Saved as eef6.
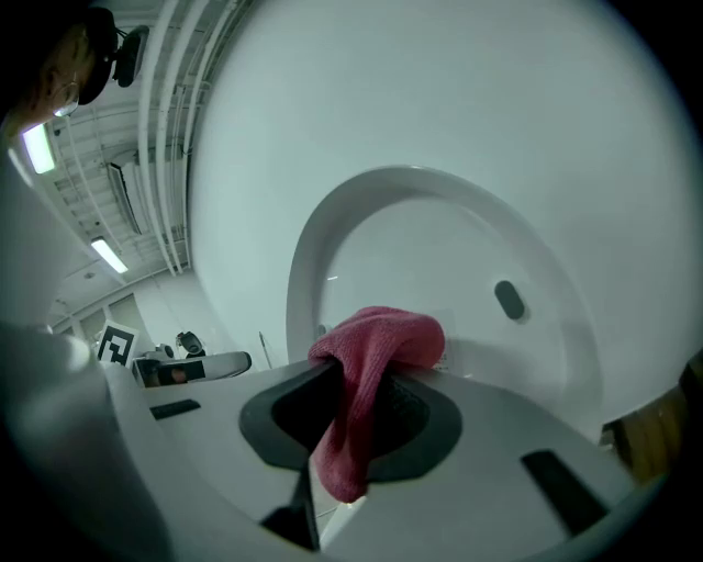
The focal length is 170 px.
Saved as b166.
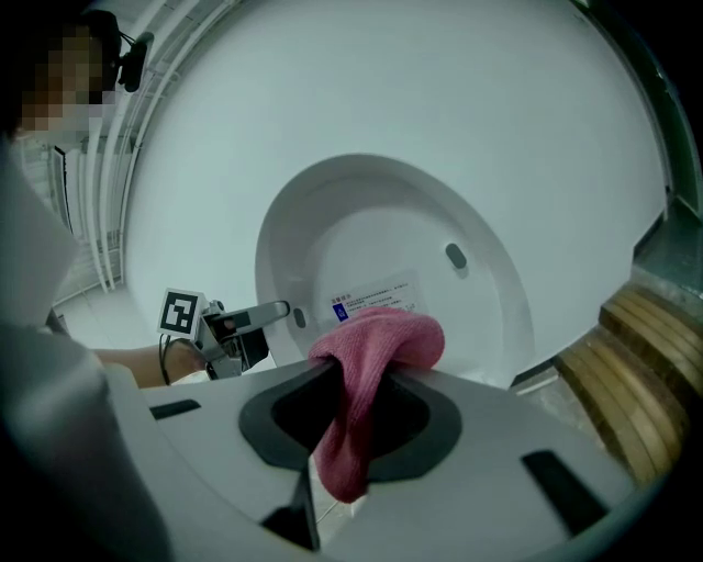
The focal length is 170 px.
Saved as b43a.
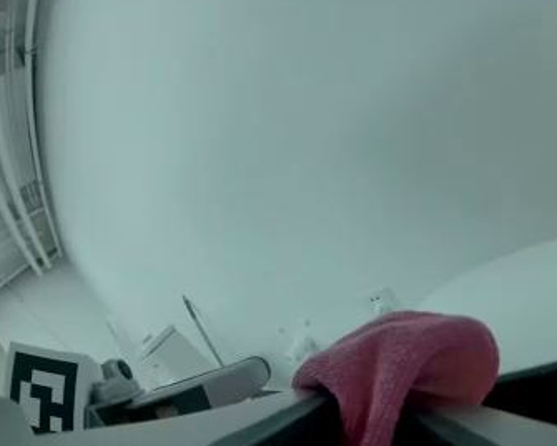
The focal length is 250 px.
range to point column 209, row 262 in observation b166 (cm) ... 56.2
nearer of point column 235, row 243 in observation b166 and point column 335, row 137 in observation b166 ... point column 335, row 137 in observation b166
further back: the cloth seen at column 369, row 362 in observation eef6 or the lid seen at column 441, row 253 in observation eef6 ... lid
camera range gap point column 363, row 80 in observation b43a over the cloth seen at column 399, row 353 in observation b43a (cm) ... 30.0
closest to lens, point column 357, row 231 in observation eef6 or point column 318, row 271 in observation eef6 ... point column 357, row 231 in observation eef6
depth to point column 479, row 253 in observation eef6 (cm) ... 13.6
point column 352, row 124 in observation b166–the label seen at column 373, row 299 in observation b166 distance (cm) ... 45.2
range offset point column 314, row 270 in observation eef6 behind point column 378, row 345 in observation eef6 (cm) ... 18.1
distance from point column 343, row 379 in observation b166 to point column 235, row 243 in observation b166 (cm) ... 59.6
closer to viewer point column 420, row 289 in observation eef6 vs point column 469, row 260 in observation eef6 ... point column 469, row 260 in observation eef6
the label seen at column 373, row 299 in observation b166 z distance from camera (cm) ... 33.6
